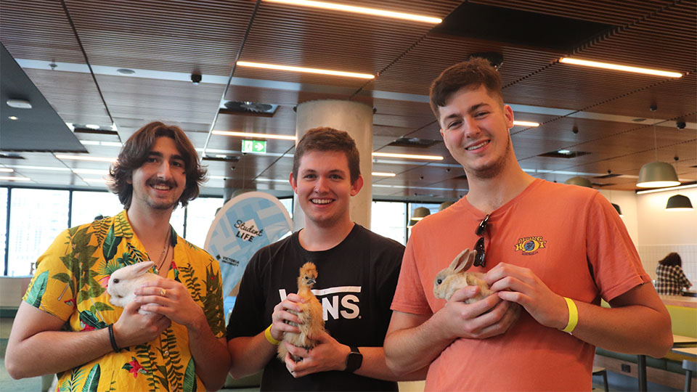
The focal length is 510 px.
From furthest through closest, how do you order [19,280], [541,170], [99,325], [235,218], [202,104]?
1. [541,170]
2. [19,280]
3. [202,104]
4. [235,218]
5. [99,325]

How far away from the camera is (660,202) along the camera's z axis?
15969 millimetres

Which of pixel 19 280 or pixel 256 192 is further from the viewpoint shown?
pixel 19 280

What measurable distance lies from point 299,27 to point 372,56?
101 centimetres

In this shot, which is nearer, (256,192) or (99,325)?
(99,325)

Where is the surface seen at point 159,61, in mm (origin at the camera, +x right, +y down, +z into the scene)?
(-2145, -1527, 5816)

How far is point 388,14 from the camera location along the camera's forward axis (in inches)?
179

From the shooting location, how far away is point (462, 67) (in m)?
1.49

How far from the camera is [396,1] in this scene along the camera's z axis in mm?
4316

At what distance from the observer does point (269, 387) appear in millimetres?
1799

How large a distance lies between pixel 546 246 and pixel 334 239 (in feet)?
2.60

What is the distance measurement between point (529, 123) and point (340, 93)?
328 centimetres

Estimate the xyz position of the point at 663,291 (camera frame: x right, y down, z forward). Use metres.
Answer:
(5.75, 1.74, 9.34)

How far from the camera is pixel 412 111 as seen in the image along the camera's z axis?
7.57 meters

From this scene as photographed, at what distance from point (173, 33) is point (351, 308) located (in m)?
4.14

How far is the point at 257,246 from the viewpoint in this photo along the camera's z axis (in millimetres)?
4168

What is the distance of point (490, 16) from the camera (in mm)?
4816

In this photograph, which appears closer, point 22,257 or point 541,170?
point 541,170

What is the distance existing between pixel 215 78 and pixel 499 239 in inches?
220

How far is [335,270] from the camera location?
6.00 feet

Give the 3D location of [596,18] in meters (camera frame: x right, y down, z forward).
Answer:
(2.21, -1.58, 4.57)

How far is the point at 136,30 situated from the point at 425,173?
30.4 ft

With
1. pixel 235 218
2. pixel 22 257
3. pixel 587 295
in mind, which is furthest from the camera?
pixel 22 257
